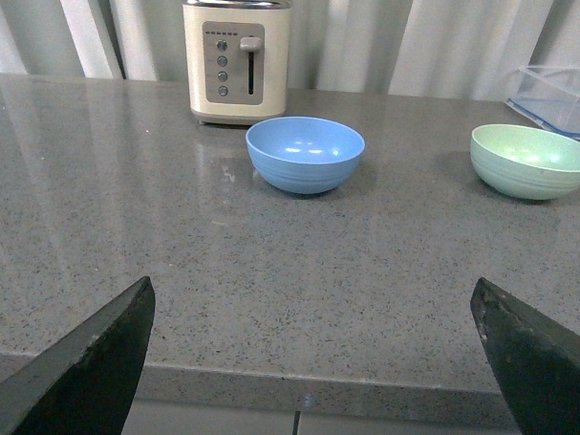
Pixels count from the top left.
After a 800 millimeters push forward along its pointing axis, is the end effector still shy of the blue bowl at pixel x=305, y=155? (Y/N)
Answer:
N
